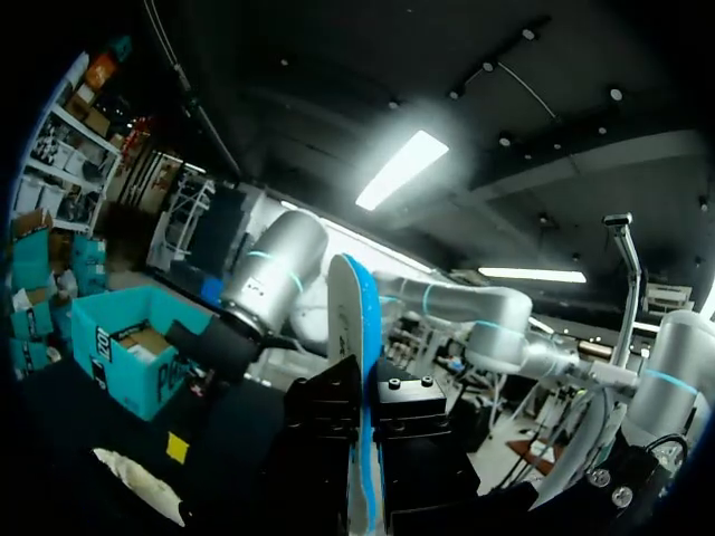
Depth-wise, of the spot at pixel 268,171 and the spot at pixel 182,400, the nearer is the spot at pixel 182,400.
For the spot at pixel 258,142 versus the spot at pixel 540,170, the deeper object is the spot at pixel 258,142.
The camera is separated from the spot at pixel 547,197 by 2.04 metres.
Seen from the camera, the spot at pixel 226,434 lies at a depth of 0.39 metres.
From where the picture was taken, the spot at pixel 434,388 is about 0.08 metres away.
